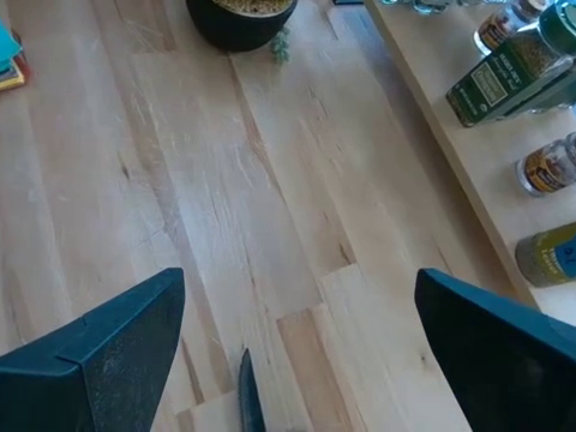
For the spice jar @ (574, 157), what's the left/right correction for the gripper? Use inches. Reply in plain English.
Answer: Probably 9.7 in to the right.
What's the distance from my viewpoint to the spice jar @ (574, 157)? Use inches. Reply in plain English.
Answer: I'd say 12.6 in.
